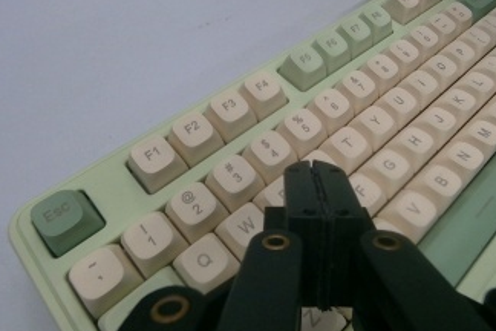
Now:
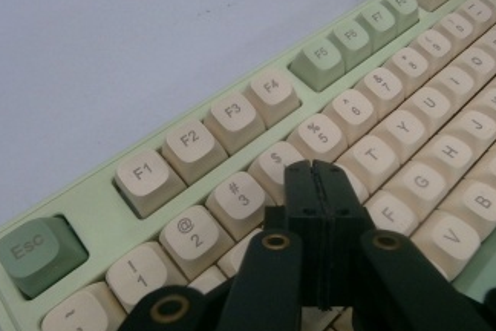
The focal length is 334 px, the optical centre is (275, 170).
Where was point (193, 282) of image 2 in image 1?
[193, 245]
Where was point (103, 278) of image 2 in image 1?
[118, 240]
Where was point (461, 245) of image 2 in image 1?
[421, 216]
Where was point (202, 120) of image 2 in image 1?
[203, 112]
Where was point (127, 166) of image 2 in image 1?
[140, 148]
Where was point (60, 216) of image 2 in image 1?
[81, 192]
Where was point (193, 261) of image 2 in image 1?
[194, 225]
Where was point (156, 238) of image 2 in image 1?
[163, 209]
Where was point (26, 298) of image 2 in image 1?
[54, 256]
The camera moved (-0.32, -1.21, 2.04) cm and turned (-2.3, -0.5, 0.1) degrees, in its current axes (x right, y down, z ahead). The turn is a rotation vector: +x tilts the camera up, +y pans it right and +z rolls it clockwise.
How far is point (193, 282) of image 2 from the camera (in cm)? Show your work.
In image 1: (193, 245)
Lens distortion: small
Without the rotation = (193, 245) rotated by (2.3, 0.5, -0.1) degrees = (197, 231)
Disparity in y = 231 − 282 = -51 px
Pixels from centre = 231 − 170 = 61 px
Depth = (focal length × move down − pixels from centre × move ahead) ÷ disparity = (334 × (-1.21) − 61 × 2.04) ÷ (-51) = (-404.14 − 124.44) ÷ (-51) = -528.58 ÷ (-51) = 10.4 cm
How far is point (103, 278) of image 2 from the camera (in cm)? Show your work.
In image 1: (118, 240)
Lens distortion: small
Without the rotation = (118, 240) rotated by (2.3, 0.5, -0.1) degrees = (123, 226)
Disparity in y = 226 − 278 = -52 px
Pixels from centre = 226 − 170 = 56 px
Depth = (focal length × move down − pixels from centre × move ahead) ÷ disparity = (334 × (-1.21) − 56 × 2.04) ÷ (-52) = (-404.14 − 114.24) ÷ (-52) = -518.38 ÷ (-52) = 10.0 cm
